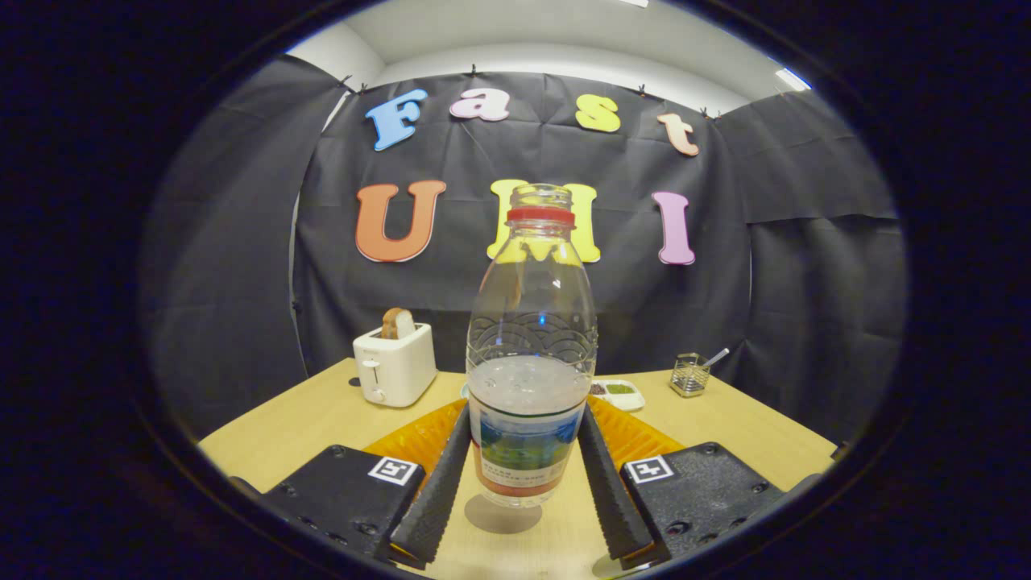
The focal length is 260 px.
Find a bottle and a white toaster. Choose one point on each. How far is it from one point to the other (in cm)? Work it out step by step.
Bottle: at (532, 347), depth ≈ 9.6 cm
White toaster: at (395, 359), depth ≈ 43.4 cm
Offset across the image ≈ 25.8 cm
Depth offset = 43.4 - 9.6 = 33.8 cm
Total distance = √(offset across the image² + depth offset²) = √(25.8² + 33.8²) = 42.5 cm
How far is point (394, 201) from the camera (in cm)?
70.0
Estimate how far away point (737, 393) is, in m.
0.483
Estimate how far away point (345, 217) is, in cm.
67.6
